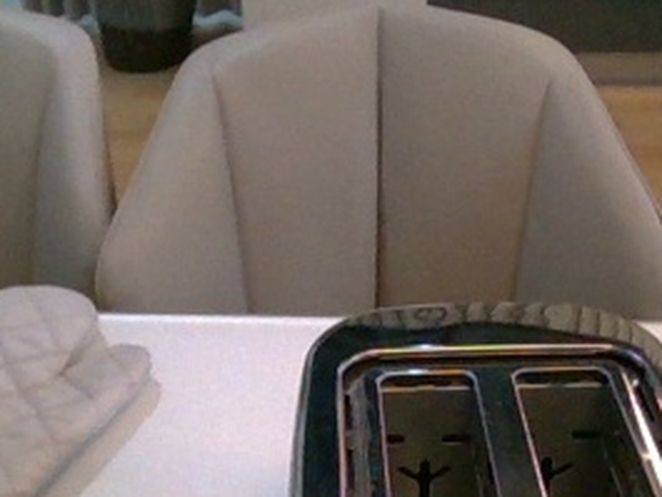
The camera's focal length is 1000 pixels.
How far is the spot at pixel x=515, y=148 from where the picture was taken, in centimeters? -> 90
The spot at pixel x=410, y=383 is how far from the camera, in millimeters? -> 392
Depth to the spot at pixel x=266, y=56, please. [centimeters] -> 90
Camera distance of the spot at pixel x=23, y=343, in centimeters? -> 69
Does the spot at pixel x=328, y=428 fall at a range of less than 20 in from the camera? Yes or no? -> Yes
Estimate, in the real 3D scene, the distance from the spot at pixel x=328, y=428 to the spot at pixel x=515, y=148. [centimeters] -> 58
